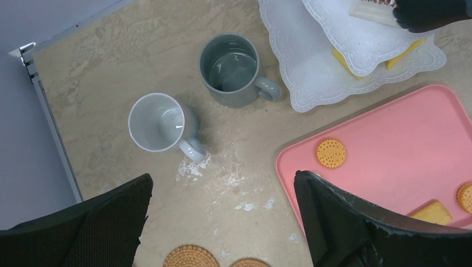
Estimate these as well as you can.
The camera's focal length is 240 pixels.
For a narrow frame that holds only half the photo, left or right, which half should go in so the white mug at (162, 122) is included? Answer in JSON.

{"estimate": "left"}

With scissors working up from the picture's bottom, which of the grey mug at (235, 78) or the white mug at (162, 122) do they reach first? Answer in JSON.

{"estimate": "the white mug"}

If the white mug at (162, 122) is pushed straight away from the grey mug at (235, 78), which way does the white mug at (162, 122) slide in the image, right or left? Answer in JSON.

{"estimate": "left"}

